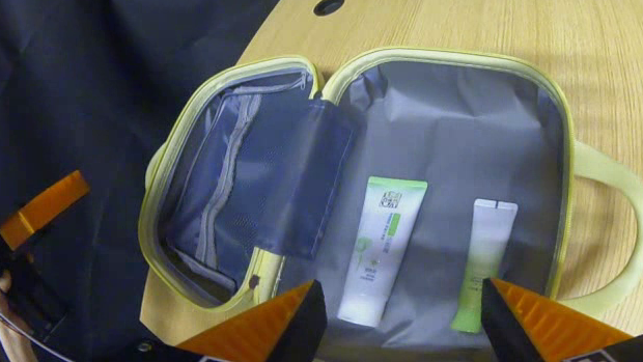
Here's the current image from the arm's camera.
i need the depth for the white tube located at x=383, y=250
Estimated at 11.1 in.

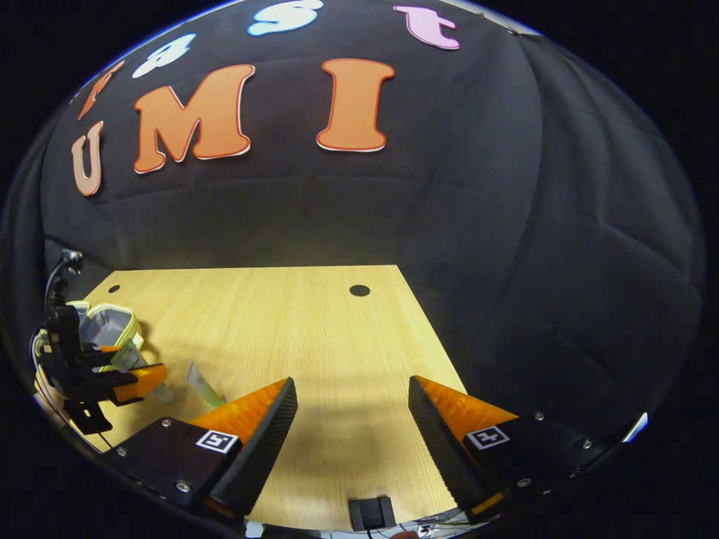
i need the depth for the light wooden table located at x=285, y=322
Estimated at 20.0 in.

